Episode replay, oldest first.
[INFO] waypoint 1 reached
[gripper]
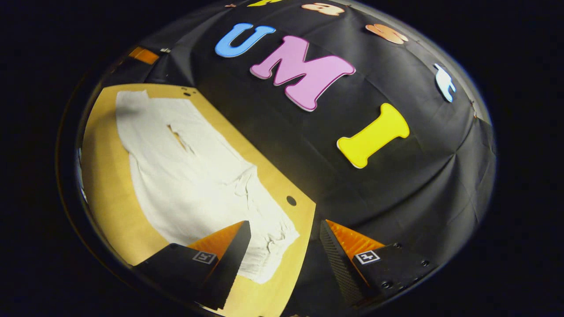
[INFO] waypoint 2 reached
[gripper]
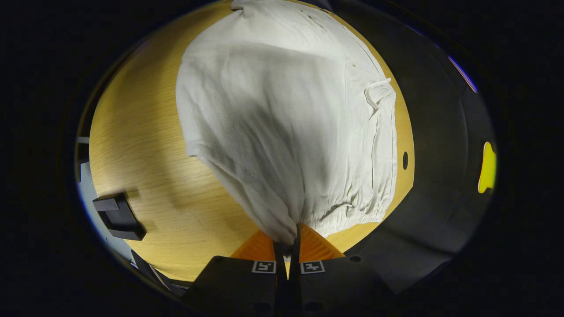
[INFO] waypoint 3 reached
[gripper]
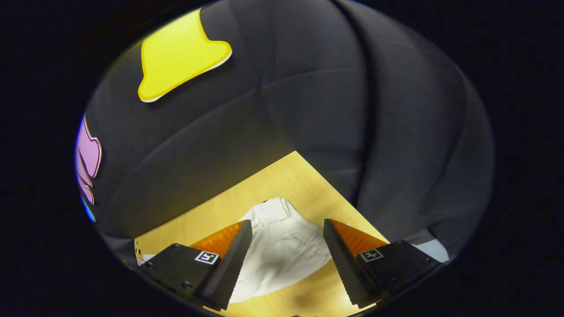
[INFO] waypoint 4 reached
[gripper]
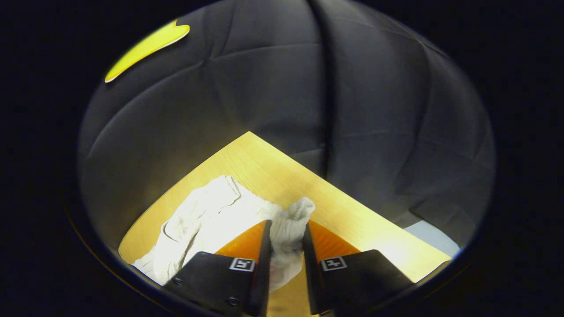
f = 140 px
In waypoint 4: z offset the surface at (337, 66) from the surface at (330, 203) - 0.061 meters.
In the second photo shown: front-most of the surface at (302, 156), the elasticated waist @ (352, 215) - The surface at (302, 156).
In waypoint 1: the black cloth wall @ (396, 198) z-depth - 0.501 meters.
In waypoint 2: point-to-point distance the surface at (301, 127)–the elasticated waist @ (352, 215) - 0.162 meters.
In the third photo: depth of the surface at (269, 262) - 0.195 meters.
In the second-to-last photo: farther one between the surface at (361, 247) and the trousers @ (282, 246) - The trousers @ (282, 246).
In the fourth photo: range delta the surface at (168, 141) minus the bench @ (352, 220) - 0.080 meters.
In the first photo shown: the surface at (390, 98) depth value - 0.362 meters.
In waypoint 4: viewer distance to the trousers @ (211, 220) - 0.180 meters.
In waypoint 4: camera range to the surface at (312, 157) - 0.472 meters.
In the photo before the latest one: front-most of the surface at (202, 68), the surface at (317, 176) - The surface at (202, 68).
